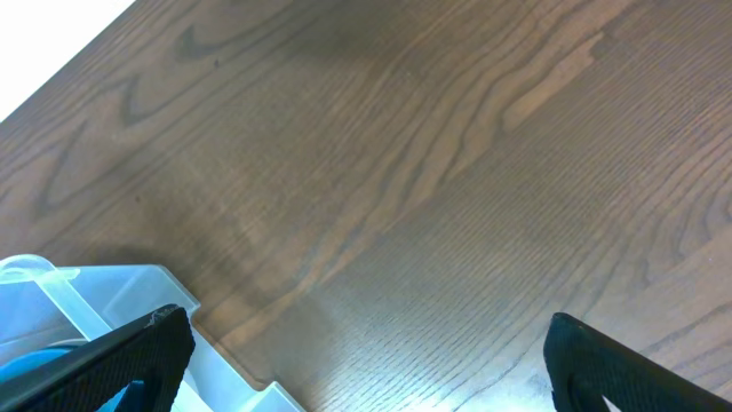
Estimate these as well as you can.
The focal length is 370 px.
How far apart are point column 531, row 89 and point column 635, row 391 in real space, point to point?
12.7 inches
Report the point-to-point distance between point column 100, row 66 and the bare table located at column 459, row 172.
15.2 inches
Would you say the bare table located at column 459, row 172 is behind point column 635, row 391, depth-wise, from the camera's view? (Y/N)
Y
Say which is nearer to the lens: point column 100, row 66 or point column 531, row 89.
Point column 531, row 89
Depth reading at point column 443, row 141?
13.5 inches
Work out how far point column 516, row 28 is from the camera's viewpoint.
13.3 inches
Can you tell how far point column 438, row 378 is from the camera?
13.2 inches
